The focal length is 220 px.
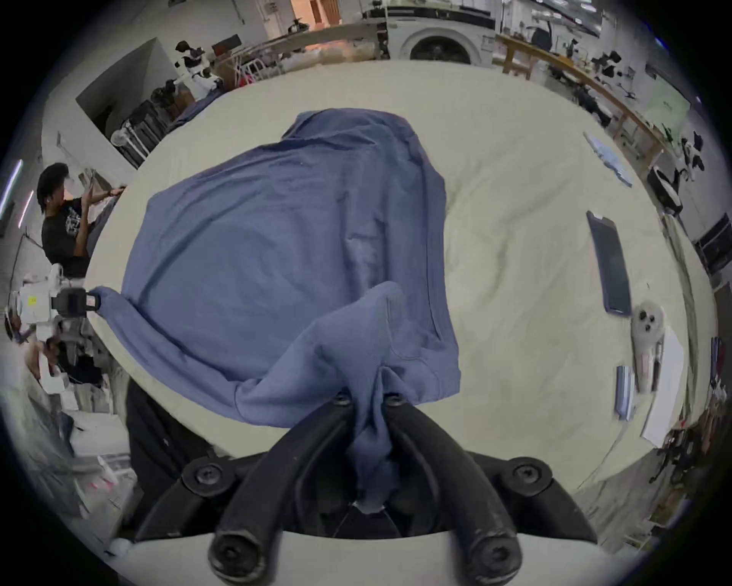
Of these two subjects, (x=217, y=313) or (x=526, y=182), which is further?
(x=526, y=182)

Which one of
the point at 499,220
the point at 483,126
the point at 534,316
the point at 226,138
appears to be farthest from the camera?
the point at 226,138

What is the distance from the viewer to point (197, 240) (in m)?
0.225

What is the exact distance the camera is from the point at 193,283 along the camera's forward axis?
0.213 metres

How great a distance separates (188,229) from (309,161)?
0.188m

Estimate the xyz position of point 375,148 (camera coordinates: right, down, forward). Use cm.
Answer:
(1.2, -18.1, 23.3)

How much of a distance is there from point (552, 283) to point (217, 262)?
0.393 meters

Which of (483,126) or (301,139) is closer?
(301,139)

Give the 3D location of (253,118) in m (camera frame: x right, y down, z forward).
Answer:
(-0.297, -0.463, 0.399)

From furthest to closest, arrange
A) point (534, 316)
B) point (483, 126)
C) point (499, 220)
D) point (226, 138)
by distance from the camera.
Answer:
point (226, 138) → point (483, 126) → point (499, 220) → point (534, 316)

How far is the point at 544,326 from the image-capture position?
18.0 centimetres

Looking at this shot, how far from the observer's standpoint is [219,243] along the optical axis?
22.3cm

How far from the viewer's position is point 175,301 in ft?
0.681

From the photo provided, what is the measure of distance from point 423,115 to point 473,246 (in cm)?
29.5

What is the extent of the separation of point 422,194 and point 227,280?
23.6cm

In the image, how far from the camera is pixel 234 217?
0.229 metres

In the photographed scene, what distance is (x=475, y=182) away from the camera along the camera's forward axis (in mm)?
242

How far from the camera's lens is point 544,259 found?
7.82 inches

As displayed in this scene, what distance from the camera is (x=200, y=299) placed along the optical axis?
8.22 inches

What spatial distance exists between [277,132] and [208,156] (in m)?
0.201

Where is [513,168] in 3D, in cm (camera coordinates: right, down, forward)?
(22.5, -19.1, 24.5)

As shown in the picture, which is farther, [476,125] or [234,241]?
[476,125]

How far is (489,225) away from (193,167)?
62.9 cm
